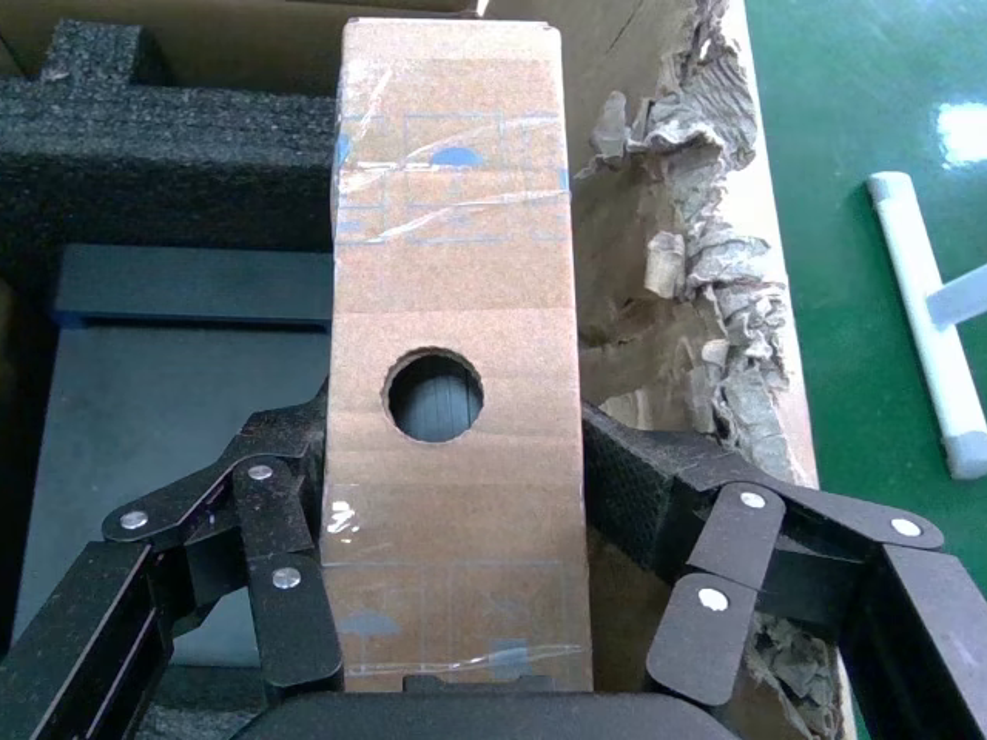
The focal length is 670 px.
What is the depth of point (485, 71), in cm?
14.2
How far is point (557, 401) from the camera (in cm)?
12.8
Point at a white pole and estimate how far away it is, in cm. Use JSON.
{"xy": [966, 435], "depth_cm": 120.7}
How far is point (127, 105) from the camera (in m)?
0.318
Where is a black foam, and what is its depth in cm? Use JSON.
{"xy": [90, 154], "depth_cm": 31.1}
